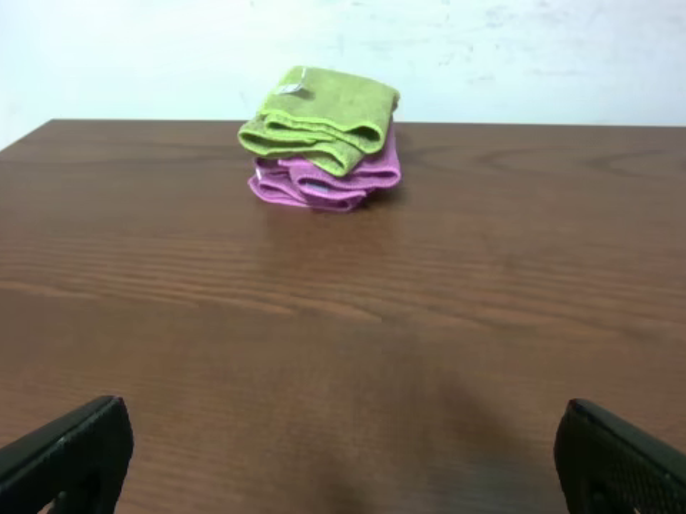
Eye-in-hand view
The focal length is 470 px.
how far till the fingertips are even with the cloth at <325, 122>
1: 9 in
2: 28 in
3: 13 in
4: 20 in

3

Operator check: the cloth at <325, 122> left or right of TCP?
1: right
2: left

2

